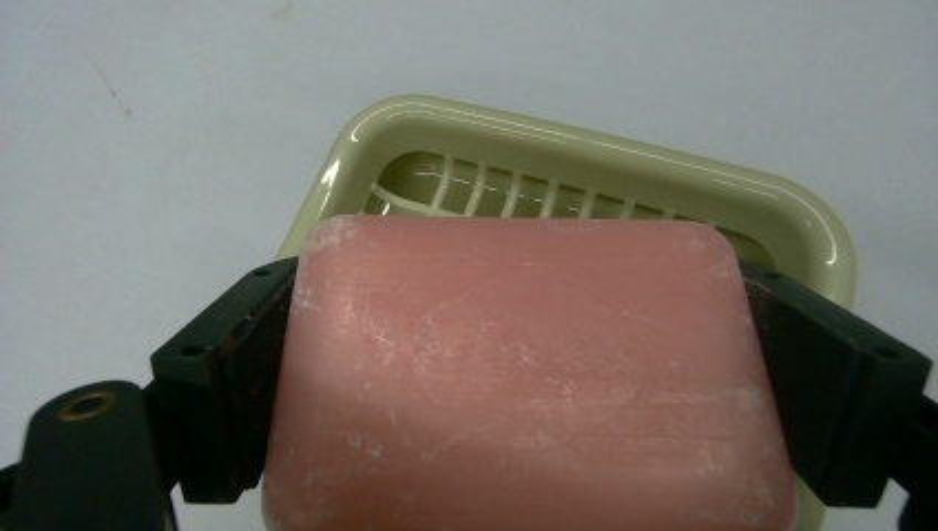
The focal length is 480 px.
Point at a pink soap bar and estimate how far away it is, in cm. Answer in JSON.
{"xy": [525, 390], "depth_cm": 6.5}
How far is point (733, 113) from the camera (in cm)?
14.9
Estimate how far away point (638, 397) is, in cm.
6.5
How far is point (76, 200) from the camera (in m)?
0.170
